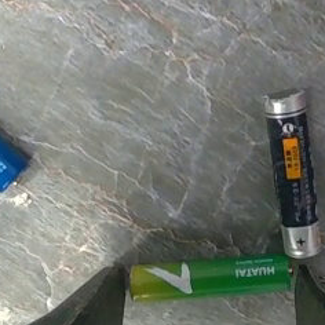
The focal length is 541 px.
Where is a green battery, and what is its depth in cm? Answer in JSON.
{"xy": [211, 278], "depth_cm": 14.4}
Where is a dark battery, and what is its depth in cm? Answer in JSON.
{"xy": [291, 174], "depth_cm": 13.1}
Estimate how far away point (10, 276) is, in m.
0.15
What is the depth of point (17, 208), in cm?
14.5
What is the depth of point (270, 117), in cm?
12.7
